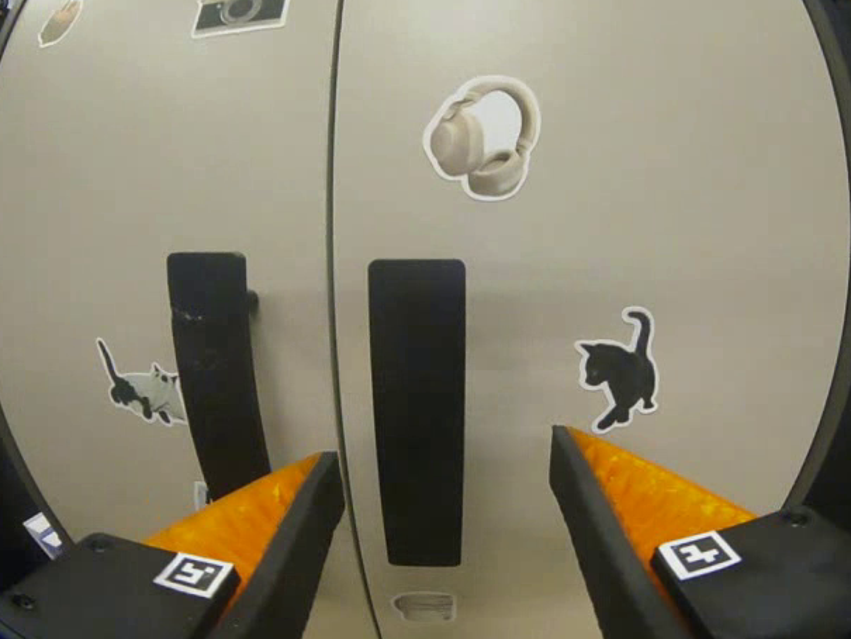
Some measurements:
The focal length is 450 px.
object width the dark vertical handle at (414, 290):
3.1 centimeters.
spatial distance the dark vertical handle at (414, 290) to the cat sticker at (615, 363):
10.1 centimeters.
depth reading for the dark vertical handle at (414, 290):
14.5 centimeters.
